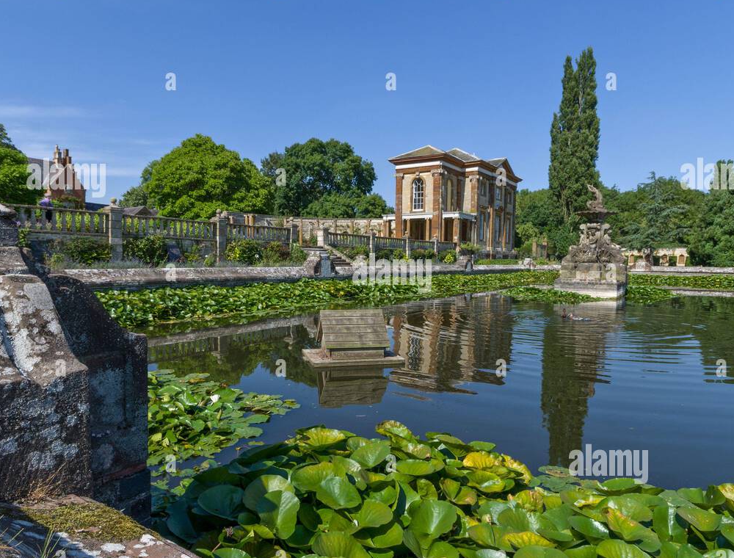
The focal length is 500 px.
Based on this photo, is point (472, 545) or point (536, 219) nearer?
point (472, 545)

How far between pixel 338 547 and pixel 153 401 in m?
3.64

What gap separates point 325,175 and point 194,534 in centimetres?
6542

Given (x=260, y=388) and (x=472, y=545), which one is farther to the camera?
(x=260, y=388)

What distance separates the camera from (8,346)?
2186mm

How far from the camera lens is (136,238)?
1908cm

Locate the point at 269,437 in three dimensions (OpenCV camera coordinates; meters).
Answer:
(-0.95, 1.54, 4.83)

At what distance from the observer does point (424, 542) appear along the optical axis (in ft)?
8.35

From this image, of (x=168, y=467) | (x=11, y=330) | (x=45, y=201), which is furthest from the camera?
(x=45, y=201)

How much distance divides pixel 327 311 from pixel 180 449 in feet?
14.0

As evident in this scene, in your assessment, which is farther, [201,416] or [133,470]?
[201,416]

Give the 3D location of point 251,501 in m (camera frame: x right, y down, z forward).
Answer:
(-0.66, 1.28, 2.83)

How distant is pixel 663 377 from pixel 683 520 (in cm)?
497

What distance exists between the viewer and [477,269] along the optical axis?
37.1m

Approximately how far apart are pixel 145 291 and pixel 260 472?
1100cm

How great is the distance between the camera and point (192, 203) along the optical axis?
48.9m

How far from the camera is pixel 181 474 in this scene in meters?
3.97

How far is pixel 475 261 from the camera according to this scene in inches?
1728

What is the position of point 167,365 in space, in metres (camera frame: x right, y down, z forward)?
(-2.99, 1.31, 7.62)

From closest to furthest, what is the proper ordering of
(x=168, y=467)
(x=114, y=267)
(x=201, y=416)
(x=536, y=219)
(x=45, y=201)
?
(x=168, y=467)
(x=201, y=416)
(x=114, y=267)
(x=45, y=201)
(x=536, y=219)

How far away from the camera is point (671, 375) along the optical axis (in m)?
7.15

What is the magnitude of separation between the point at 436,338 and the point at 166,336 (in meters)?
5.50

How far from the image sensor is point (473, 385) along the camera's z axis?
6834 mm
